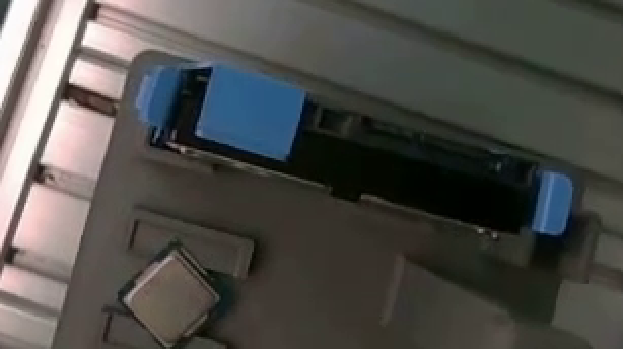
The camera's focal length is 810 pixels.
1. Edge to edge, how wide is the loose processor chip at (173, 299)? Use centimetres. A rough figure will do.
4 centimetres.
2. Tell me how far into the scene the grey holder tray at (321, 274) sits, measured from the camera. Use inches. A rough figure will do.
14 inches.
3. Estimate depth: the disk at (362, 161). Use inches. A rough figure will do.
9 inches.
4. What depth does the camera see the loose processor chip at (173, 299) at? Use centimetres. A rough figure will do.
35 centimetres.
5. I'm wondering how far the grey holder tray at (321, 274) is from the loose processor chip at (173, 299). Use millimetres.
69 millimetres.
